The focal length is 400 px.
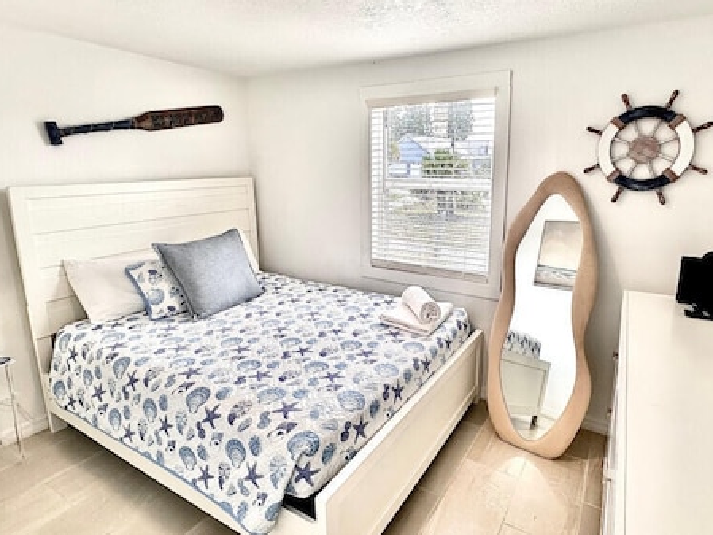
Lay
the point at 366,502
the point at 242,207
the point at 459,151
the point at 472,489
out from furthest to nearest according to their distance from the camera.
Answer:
the point at 242,207 > the point at 459,151 > the point at 472,489 > the point at 366,502

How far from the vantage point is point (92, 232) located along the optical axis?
8.83 ft

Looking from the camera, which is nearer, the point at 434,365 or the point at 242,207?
the point at 434,365

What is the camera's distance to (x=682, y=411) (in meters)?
0.98

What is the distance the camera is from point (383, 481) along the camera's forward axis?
1669 millimetres

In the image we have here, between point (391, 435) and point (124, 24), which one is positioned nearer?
point (391, 435)

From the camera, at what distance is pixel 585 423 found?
7.52 feet

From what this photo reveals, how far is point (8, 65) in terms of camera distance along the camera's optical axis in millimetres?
2336

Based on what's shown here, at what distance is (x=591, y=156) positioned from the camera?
2002 mm

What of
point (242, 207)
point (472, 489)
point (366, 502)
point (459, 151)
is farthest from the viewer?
point (242, 207)

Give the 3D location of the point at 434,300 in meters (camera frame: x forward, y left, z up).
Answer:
(2.49, -0.51, -0.20)

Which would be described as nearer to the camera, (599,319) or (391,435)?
(391,435)

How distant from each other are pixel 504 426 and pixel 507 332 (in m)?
0.53

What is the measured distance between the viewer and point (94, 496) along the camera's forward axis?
2144 mm

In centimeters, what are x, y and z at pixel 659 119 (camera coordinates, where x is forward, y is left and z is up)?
(177, -154, 75)

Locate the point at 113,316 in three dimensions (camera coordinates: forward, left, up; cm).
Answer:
(258, 139, -27)

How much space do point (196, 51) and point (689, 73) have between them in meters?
2.86

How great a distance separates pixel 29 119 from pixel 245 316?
1611mm

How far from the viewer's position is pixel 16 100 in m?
2.39

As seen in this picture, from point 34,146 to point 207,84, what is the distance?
1215 millimetres

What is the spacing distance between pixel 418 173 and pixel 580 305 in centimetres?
132

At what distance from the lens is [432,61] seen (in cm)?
243

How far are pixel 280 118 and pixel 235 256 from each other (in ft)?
4.03
